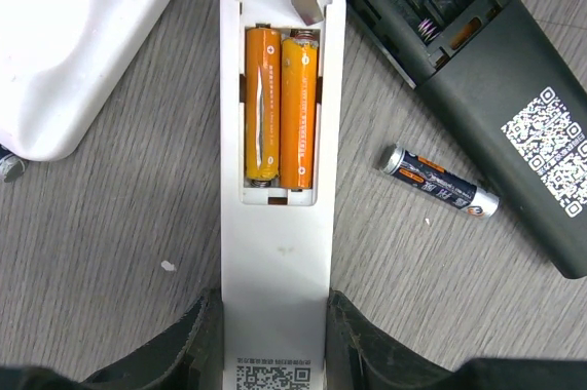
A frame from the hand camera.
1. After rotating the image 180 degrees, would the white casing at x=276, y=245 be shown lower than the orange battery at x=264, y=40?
No.
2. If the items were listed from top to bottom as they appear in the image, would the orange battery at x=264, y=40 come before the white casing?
Yes.
